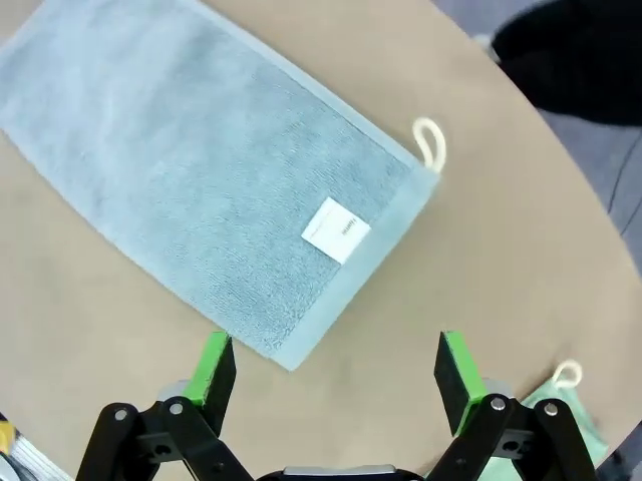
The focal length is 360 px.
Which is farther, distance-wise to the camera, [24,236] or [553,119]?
[553,119]

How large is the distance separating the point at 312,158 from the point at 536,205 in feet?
0.546

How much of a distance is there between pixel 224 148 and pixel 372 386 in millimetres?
202

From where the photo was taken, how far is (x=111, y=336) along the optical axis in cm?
25.2

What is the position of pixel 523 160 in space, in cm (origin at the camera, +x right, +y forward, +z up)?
(14.4, 23.0, 6.1)

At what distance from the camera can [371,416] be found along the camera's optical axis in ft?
0.886

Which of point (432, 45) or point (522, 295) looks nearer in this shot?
point (432, 45)

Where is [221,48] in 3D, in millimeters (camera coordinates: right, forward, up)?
(-67, 210, 130)

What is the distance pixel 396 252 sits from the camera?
242 millimetres

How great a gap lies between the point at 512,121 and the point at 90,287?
33.7cm

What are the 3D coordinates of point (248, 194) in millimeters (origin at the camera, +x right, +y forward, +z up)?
(-48, 231, 33)

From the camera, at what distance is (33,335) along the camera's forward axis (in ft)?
0.831

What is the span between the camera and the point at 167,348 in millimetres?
254

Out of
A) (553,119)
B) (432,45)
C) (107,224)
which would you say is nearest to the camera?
(432,45)

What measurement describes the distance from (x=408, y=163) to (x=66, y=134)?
0.822 ft

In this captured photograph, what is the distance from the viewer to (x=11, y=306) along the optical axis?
247 mm

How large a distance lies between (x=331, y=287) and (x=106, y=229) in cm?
16.8

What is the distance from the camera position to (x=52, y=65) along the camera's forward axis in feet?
0.673

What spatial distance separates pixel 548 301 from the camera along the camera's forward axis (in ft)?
0.831

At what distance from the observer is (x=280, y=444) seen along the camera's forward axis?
0.904 feet

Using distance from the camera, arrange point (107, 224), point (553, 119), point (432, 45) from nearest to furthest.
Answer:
point (432, 45), point (107, 224), point (553, 119)

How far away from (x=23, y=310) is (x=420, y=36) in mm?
394
